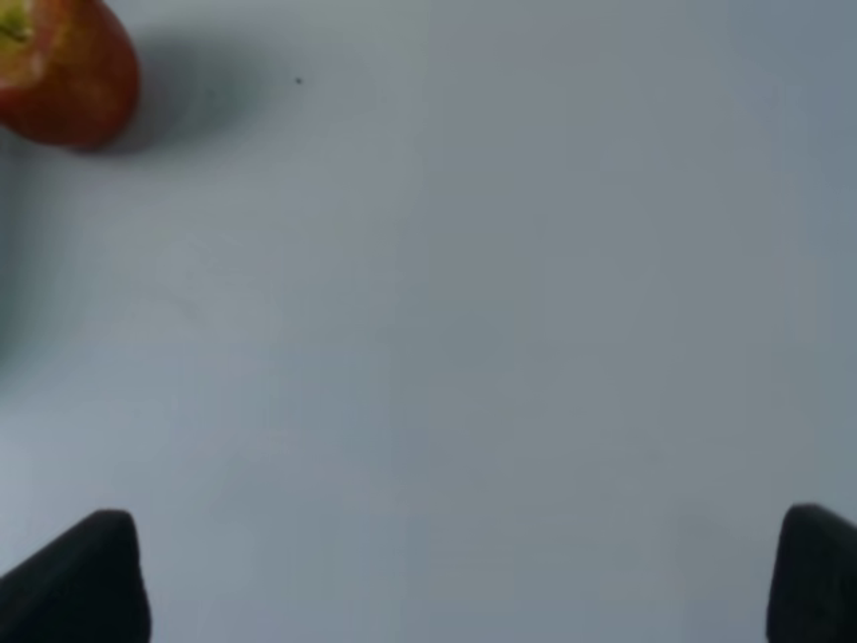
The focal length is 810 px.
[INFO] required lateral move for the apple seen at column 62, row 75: left
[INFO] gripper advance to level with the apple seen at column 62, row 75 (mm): 304
